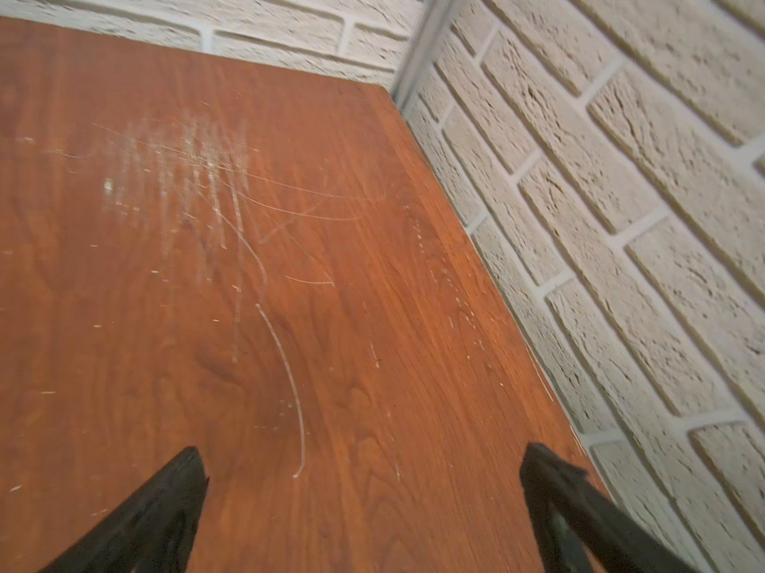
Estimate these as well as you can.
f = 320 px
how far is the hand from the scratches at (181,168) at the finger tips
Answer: It measures 294 millimetres.
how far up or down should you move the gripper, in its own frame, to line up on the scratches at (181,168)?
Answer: The gripper should go 43 millimetres up.
